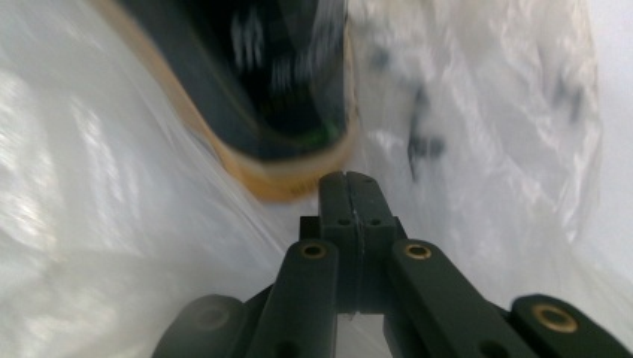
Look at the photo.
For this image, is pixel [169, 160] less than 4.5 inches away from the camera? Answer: No
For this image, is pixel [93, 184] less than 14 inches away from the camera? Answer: Yes
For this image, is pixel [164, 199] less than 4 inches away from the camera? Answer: No
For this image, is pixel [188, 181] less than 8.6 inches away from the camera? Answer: Yes
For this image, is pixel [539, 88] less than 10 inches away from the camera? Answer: Yes
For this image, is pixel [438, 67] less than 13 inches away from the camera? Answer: Yes
